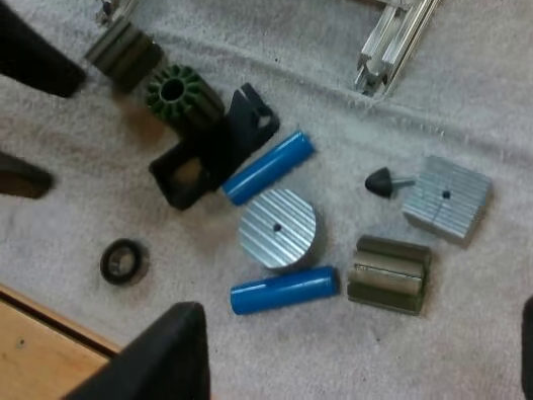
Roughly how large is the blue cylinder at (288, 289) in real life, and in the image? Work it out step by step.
Physical size: about 6.6 cm
Edges: (230, 302), (336, 279)
Size in pixels = sqrt((336 - 230)^2 + (302 - 279)^2) = 108 px
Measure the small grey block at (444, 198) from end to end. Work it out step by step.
Physical size: about 4.2 cm
Edges: (414, 185), (482, 215)
Size in pixels = sqrt((482 - 414)^2 + (215 - 185)^2) = 74 px
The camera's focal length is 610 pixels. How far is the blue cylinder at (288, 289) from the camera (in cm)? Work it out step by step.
Depth = focal length * physical size / size in pixels = 610 * 6.6 / 108 = 37.3 cm
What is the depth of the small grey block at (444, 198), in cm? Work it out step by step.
Depth = focal length * physical size / size in pixels = 610 * 4.2 / 74 = 34.6 cm
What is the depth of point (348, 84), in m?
0.42
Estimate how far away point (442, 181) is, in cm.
35.6
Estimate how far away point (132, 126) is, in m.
0.45
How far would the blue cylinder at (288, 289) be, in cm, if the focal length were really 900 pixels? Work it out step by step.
Depth = focal length * physical size / size in pixels = 900 * 6.6 / 108 = 55.0 cm
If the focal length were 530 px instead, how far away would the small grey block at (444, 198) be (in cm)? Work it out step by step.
Depth = focal length * physical size / size in pixels = 530 * 4.2 / 74 = 30.1 cm
